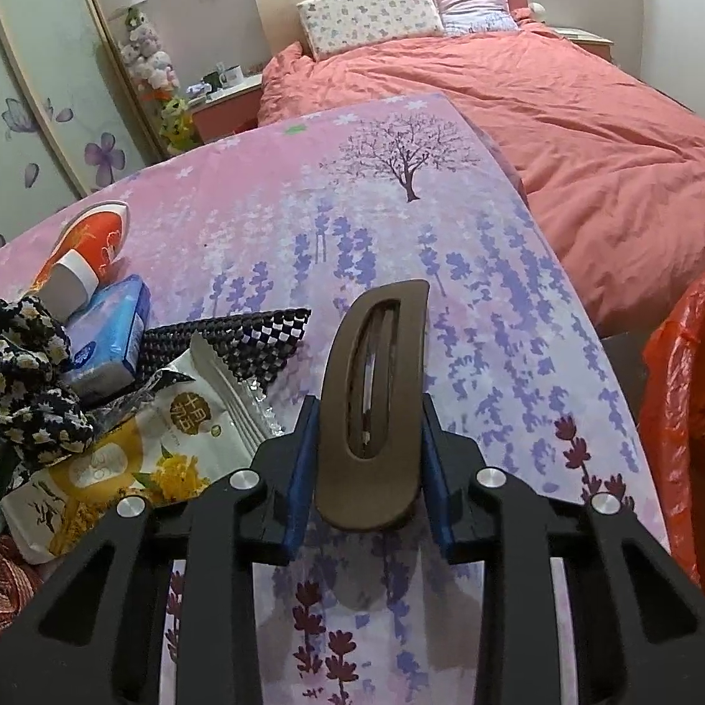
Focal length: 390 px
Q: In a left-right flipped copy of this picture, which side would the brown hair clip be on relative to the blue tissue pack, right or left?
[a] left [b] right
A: a
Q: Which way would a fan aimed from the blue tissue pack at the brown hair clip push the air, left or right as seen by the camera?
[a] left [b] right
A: b
